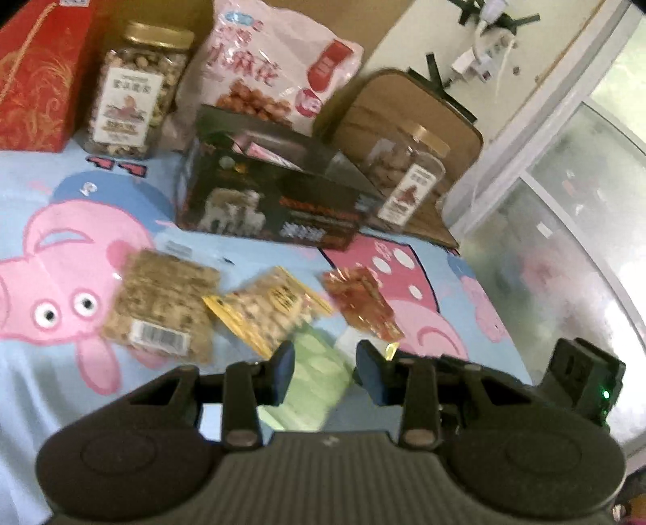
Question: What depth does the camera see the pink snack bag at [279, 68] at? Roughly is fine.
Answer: 12 in

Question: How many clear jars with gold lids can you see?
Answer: Two jars

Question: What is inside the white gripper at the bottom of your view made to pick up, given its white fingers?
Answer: The gripper and its fingers are black, not white, and what it is meant to pick up isn't shown.

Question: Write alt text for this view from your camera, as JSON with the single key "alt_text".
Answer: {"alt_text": "A black robot gripper reaches over a table with a cartoon-patterned cloth, where packaged snacks, jars and an open box are laid out."}

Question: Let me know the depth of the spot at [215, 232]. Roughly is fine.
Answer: 10 in

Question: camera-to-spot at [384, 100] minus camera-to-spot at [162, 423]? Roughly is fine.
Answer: 15 in

